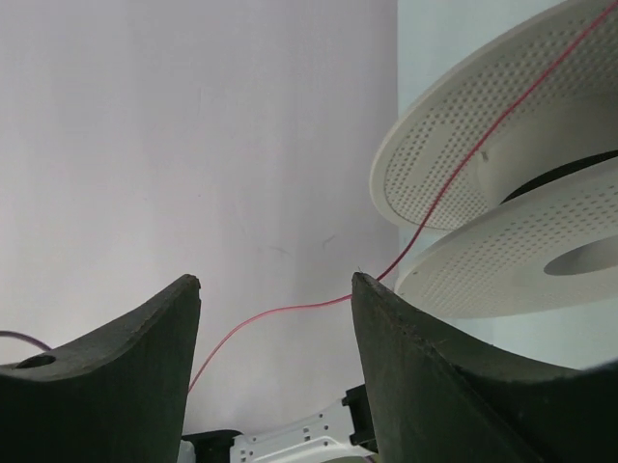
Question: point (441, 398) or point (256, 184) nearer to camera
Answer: point (441, 398)

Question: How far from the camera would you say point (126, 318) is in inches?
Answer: 3.7in

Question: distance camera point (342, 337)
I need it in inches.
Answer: 33.5in

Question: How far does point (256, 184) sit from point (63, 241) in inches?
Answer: 14.5in

